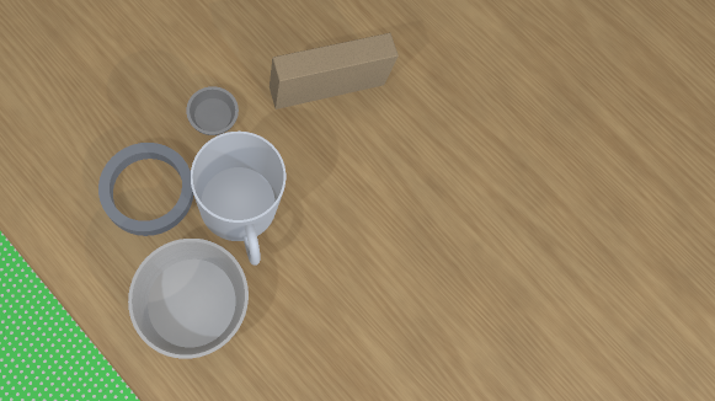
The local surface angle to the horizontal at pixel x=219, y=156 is 88 degrees.
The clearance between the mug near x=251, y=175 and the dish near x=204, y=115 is 1.4 inches.
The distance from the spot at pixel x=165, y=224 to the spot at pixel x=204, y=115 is 5.4 inches.
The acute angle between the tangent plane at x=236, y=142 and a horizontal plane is 89 degrees.
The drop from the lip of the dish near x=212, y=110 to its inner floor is 0.6 inches.
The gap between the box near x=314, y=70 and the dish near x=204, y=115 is 1.7 inches.
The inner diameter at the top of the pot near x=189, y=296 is 4.3 inches.
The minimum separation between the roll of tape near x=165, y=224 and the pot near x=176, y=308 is 1.1 inches.
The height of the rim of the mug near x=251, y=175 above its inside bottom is 4.2 inches.
